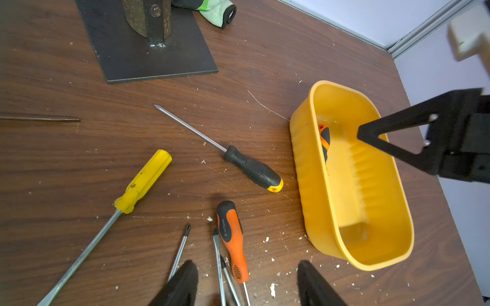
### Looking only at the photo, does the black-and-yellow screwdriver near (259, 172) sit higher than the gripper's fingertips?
Yes.

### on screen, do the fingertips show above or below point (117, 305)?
Above.

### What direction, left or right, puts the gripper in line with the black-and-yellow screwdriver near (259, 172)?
Right.

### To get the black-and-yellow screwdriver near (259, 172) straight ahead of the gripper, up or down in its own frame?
Down.

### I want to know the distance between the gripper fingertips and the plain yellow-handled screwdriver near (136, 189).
About 13.3 centimeters.

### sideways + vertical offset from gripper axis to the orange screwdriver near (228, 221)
Left by 1.8 centimeters, down by 5.0 centimeters.

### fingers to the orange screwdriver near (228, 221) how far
About 9.6 centimeters.

